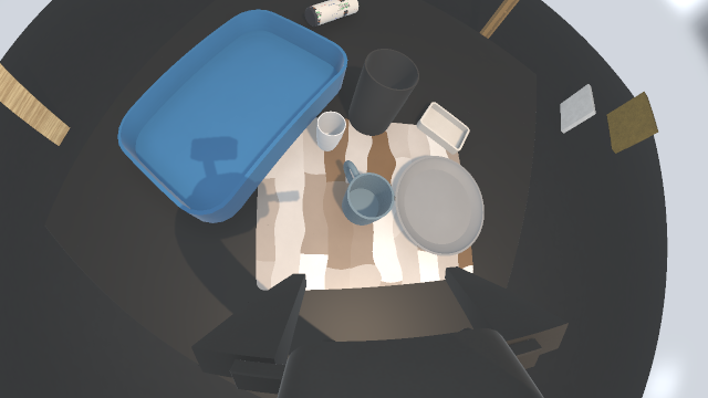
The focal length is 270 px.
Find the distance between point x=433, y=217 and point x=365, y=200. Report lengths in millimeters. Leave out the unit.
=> 130
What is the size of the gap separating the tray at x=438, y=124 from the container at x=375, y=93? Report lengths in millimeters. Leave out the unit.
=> 58
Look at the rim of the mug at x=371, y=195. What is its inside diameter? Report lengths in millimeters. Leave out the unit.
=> 66
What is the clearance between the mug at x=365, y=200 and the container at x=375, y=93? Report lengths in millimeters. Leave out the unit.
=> 83
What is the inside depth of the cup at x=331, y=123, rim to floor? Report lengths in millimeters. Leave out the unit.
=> 63
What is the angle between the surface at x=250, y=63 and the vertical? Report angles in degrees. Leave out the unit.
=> 90
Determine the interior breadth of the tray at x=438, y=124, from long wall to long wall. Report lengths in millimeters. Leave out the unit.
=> 65
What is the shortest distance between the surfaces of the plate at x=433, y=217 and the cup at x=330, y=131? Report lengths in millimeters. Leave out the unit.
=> 123
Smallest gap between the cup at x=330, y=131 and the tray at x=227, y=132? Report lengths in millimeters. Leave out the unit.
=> 25
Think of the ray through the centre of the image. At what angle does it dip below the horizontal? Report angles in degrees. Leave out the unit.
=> 71
